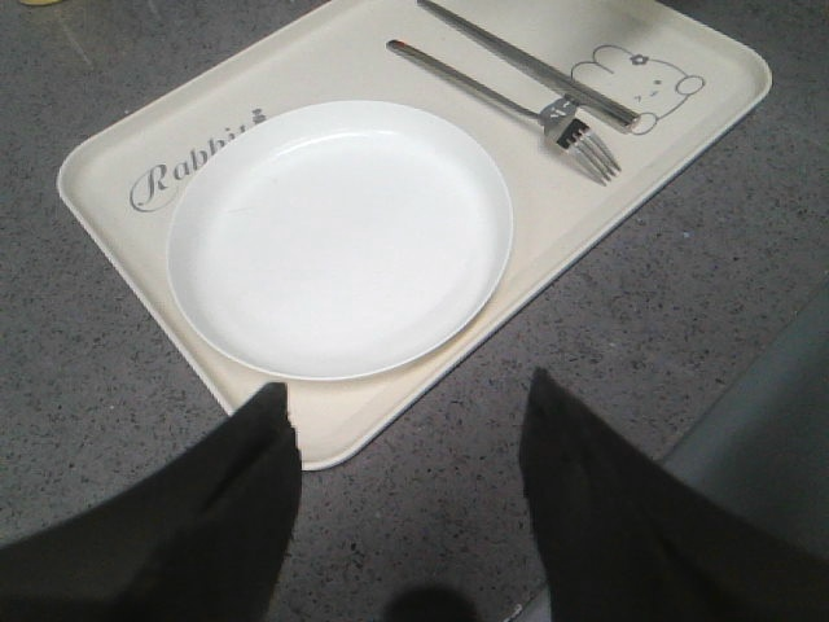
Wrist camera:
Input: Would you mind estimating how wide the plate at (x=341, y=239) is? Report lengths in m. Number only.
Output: 0.183
